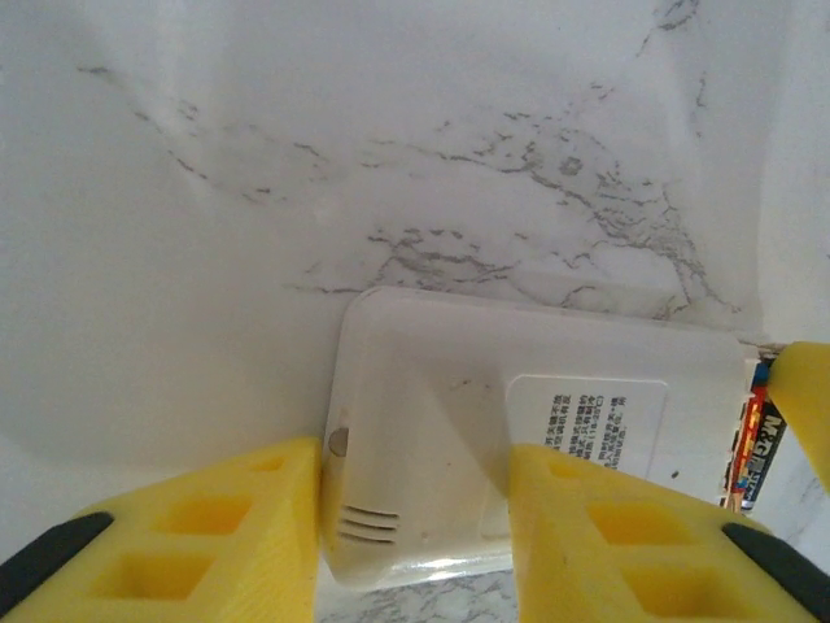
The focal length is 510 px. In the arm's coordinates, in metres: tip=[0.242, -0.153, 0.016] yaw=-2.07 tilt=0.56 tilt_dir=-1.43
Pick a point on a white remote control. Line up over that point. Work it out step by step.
White remote control: pixel (428, 415)
Spot straight below the gripper: (418, 467)
Offset right in the image ≈ -0.003 m
Offset up in the image ≈ 0.014 m
Image right, in the arm's axes = (cos(yaw), sin(yaw)) = (cos(-2.07), sin(-2.07)) = (-0.479, -0.878)
Image up, in the arm's axes = (-sin(yaw), cos(yaw)) = (0.878, -0.479)
Move = offset right × image right + offset up × image up = -0.003 × (-0.479, -0.878) + 0.014 × (0.878, -0.479) = (0.014, -0.004) m
Target = tip + move = (0.242, -0.153) + (0.014, -0.004) = (0.256, -0.157) m
Distance to move = √(0.014² + (-0.004)²) = 0.015 m
Lined up before moving (within 0.02 m)? 0.015 < 0.02, so yes
